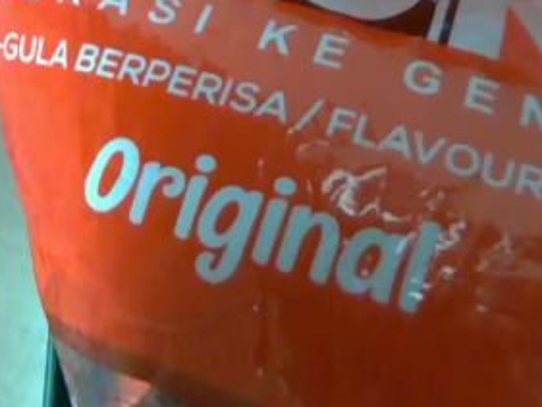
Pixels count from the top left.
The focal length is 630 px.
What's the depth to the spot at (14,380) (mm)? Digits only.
236

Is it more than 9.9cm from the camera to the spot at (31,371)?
yes

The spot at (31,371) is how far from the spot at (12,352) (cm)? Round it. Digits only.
1

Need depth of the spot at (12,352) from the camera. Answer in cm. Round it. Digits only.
23

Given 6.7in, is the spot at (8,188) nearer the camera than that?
no

